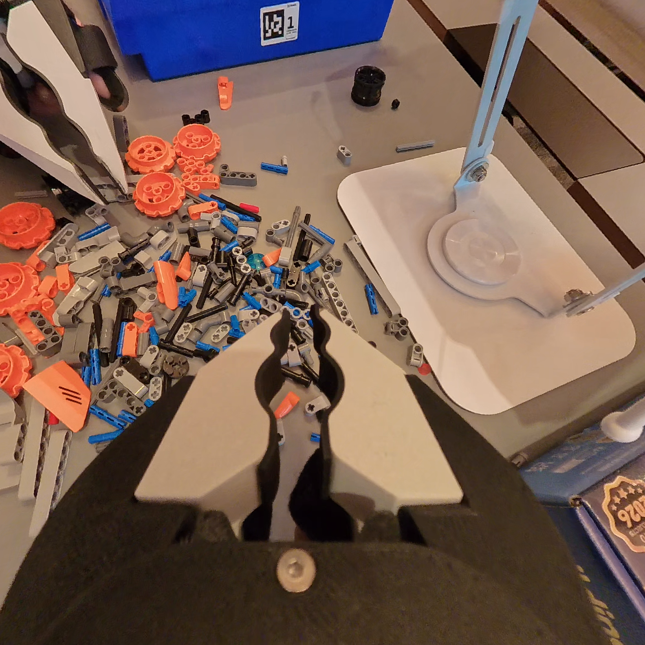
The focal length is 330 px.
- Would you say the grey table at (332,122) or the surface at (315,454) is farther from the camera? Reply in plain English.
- The farther one is the grey table at (332,122).
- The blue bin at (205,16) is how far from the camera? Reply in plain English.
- Its depth is about 0.306 m.
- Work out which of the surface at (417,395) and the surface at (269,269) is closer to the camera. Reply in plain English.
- Closer: the surface at (417,395)
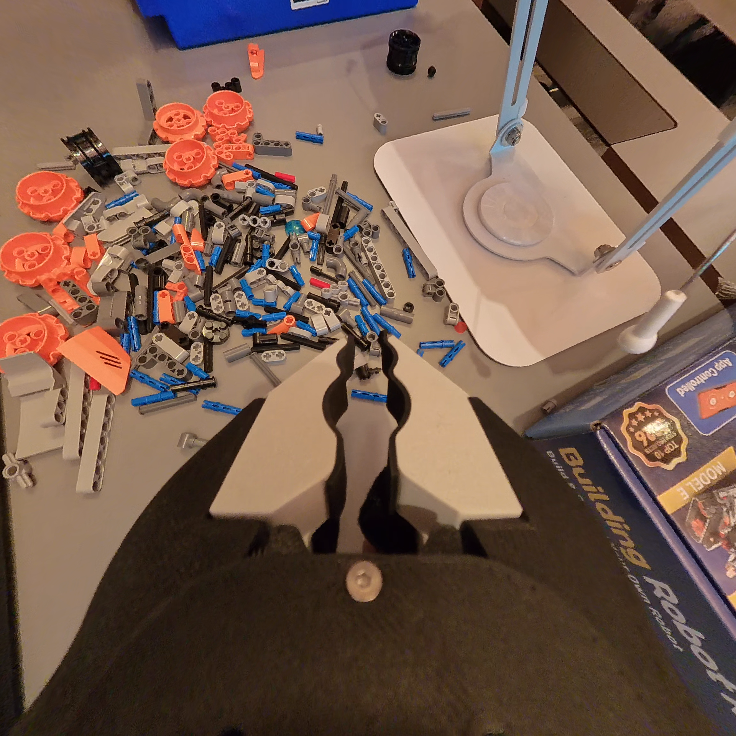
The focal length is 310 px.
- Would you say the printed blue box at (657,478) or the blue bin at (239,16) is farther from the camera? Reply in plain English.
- The farther one is the blue bin.
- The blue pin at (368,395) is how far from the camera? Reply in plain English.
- Its depth is about 0.198 m.
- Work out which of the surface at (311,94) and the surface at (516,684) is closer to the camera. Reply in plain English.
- Closer: the surface at (516,684)
